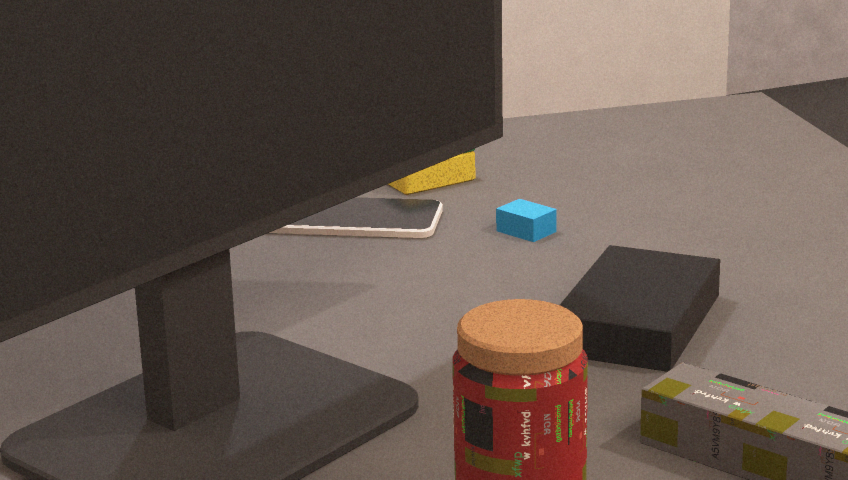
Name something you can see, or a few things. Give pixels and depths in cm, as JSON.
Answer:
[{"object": "phone", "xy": [371, 219], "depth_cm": 137.4}, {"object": "block", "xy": [526, 220], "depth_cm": 134.0}]

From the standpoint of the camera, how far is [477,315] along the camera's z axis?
86.8cm

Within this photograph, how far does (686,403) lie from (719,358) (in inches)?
5.75

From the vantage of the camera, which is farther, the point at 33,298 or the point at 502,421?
the point at 33,298

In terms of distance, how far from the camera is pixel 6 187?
0.893 m

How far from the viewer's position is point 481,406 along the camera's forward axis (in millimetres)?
845

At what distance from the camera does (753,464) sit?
984mm

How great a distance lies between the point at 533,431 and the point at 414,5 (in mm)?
367

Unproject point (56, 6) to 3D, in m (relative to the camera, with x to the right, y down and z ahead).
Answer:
(-0.190, -0.121, 0.892)

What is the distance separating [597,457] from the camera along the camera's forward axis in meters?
1.020

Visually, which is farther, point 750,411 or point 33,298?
point 750,411

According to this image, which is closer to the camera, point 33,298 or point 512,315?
point 512,315

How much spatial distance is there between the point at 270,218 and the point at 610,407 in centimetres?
24.3

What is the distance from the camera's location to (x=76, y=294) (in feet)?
3.105

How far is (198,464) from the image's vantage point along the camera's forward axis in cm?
100.3

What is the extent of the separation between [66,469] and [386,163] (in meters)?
0.287

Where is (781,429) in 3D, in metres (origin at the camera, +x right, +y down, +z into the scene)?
(0.201, 0.106, 0.968)

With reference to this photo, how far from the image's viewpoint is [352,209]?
1.396 m
